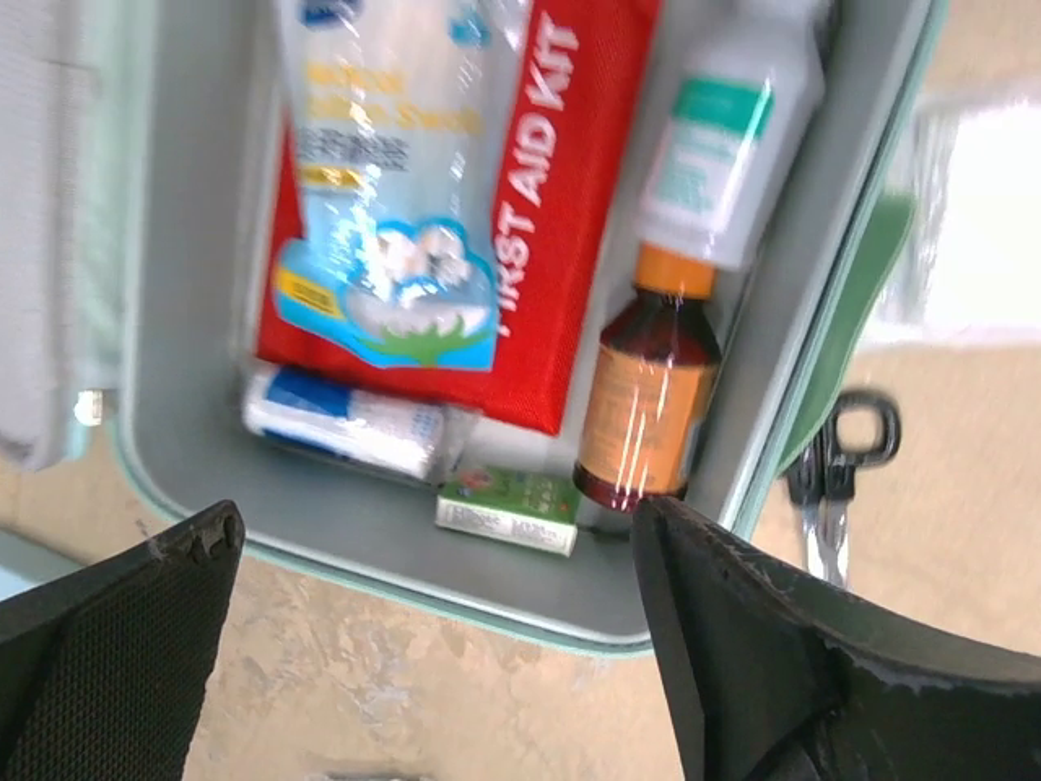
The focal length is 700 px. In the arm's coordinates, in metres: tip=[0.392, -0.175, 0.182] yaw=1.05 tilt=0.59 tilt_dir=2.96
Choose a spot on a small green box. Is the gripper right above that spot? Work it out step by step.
Small green box: at (513, 505)
Spot straight below the gripper: (542, 365)
Offset right in the picture ≈ -0.008 m
Offset up in the picture ≈ -0.054 m
Picture right, in the arm's axes = (cos(yaw), sin(yaw)) = (cos(1.05), sin(1.05)) = (0.498, 0.867)
Picture up, in the arm's axes = (-sin(yaw), cos(yaw)) = (-0.867, 0.498)
Move = offset right * picture right + offset up * picture up = -0.008 * (0.498, 0.867) + (-0.054) * (-0.867, 0.498) = (0.043, -0.034) m
Goal = tip + move = (0.392, -0.175) + (0.043, -0.034) = (0.435, -0.209) m
Length of the move = sqrt(0.043^2 + (-0.034)^2) = 0.055 m
Lined up (within 0.02 m)? 0.055 >= 0.02, so no
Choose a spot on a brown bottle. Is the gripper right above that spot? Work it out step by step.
Brown bottle: at (661, 349)
Spot straight below the gripper: (542, 365)
Offset right in the picture ≈ 0.044 m
Offset up in the picture ≈ 0.015 m
Picture right, in the arm's axes = (cos(yaw), sin(yaw)) = (cos(1.05), sin(1.05)) = (0.498, 0.867)
Picture up, in the arm's axes = (-sin(yaw), cos(yaw)) = (-0.867, 0.498)
Move = offset right * picture right + offset up * picture up = 0.044 * (0.498, 0.867) + 0.015 * (-0.867, 0.498) = (0.009, 0.046) m
Goal = tip + move = (0.392, -0.175) + (0.009, 0.046) = (0.401, -0.129) m
Length of the move = sqrt(0.009^2 + 0.046^2) = 0.047 m
Lined up (within 0.02 m)? 0.047 >= 0.02, so no
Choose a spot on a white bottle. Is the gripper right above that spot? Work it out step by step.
White bottle: at (752, 88)
Spot straight below the gripper: (542, 365)
Offset right in the picture ≈ 0.066 m
Offset up in the picture ≈ 0.099 m
Picture right, in the arm's axes = (cos(yaw), sin(yaw)) = (cos(1.05), sin(1.05)) = (0.498, 0.867)
Picture up, in the arm's axes = (-sin(yaw), cos(yaw)) = (-0.867, 0.498)
Move = offset right * picture right + offset up * picture up = 0.066 * (0.498, 0.867) + 0.099 * (-0.867, 0.498) = (-0.053, 0.107) m
Goal = tip + move = (0.392, -0.175) + (-0.053, 0.107) = (0.339, -0.068) m
Length of the move = sqrt((-0.053)^2 + 0.107^2) = 0.119 m
Lined up (within 0.02 m)? 0.119 >= 0.02, so no
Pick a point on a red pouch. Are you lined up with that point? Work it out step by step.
Red pouch: at (589, 36)
Spot straight below the gripper: (542, 365)
Offset right in the picture ≈ 0.013 m
Offset up in the picture ≈ 0.119 m
Picture right, in the arm's axes = (cos(yaw), sin(yaw)) = (cos(1.05), sin(1.05)) = (0.498, 0.867)
Picture up, in the arm's axes = (-sin(yaw), cos(yaw)) = (-0.867, 0.498)
Move = offset right * picture right + offset up * picture up = 0.013 * (0.498, 0.867) + 0.119 * (-0.867, 0.498) = (-0.097, 0.071) m
Goal = tip + move = (0.392, -0.175) + (-0.097, 0.071) = (0.295, -0.104) m
Length of the move = sqrt((-0.097)^2 + 0.071^2) = 0.120 m
Lined up (within 0.02 m)? 0.120 >= 0.02, so no
